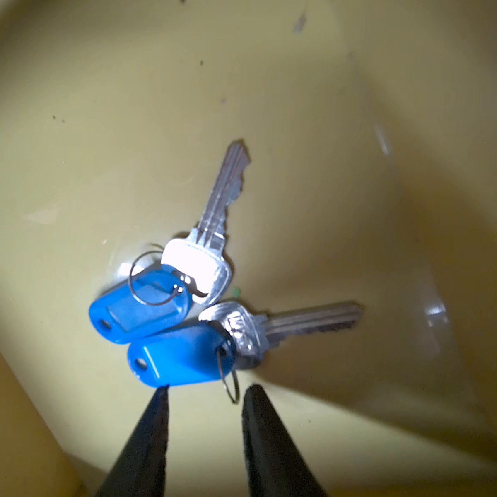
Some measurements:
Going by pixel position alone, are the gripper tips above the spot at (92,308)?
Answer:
No.
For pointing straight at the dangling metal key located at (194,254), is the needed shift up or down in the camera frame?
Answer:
Up.
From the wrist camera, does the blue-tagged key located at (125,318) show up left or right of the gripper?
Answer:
Left.
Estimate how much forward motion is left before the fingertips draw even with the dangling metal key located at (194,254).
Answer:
0.02 m.
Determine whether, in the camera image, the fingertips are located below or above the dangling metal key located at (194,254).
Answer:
Below.
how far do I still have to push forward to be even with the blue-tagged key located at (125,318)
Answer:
0.02 m.
